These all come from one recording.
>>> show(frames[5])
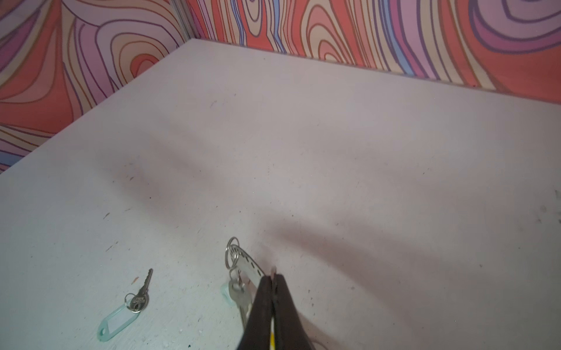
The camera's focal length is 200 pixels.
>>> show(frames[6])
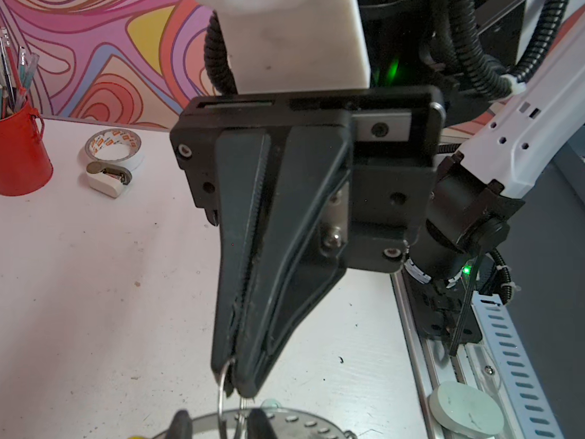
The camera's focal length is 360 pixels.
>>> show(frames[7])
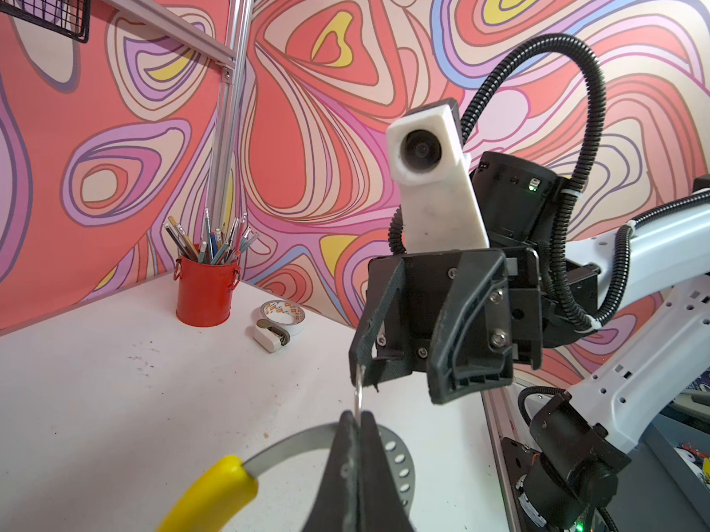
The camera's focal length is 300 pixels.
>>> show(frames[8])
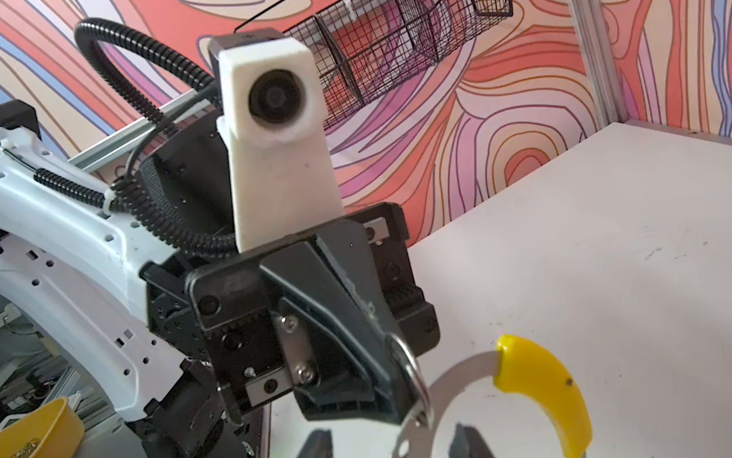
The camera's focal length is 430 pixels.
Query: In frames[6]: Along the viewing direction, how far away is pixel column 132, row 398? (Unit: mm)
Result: Around 325 mm.
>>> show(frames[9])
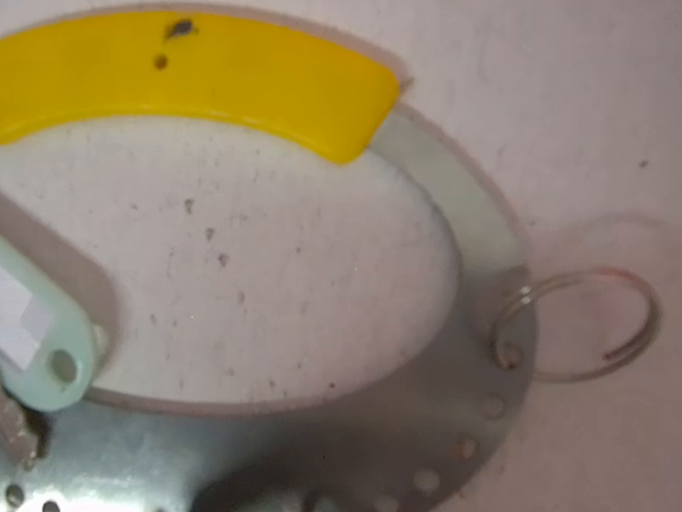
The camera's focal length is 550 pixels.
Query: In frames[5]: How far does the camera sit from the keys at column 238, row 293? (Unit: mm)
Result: Around 206 mm.
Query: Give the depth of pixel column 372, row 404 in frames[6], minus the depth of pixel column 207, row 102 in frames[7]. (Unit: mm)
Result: -275 mm.
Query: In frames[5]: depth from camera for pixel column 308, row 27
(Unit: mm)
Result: Around 437 mm.
